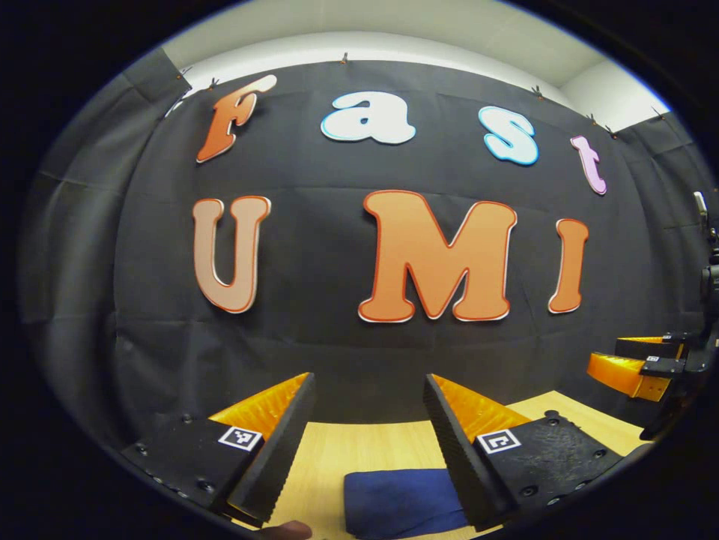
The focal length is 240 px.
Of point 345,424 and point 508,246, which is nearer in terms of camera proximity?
point 508,246

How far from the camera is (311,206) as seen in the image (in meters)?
0.507

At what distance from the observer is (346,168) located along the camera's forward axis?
0.503 meters

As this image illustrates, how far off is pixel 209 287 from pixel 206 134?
1.868 feet

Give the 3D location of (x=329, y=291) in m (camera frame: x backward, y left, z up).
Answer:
(-0.519, 0.067, -0.054)

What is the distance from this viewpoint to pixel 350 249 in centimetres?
51.0

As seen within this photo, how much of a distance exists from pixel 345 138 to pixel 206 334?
687mm

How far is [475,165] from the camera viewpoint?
48.5 cm

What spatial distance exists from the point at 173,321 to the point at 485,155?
997mm

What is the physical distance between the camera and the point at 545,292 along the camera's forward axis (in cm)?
47.4

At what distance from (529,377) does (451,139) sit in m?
0.793

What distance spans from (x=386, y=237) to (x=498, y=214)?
27.4 centimetres

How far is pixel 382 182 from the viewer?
0.500m

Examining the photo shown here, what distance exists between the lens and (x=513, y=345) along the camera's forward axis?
1.625 feet

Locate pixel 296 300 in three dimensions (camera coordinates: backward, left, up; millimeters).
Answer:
(-523, 145, -78)

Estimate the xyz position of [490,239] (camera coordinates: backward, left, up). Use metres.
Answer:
(-0.472, -0.295, 0.079)

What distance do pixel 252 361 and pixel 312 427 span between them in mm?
293

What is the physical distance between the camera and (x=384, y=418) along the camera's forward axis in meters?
0.559

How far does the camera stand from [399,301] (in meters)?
0.503
